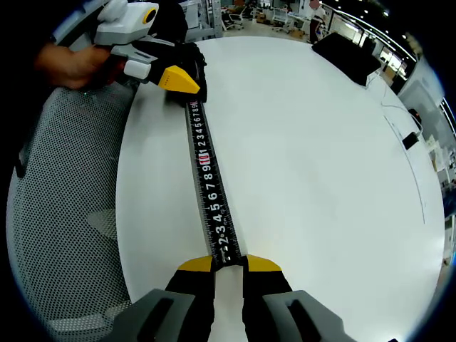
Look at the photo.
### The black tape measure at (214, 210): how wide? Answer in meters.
0.023

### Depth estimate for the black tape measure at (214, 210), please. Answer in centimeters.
12.2

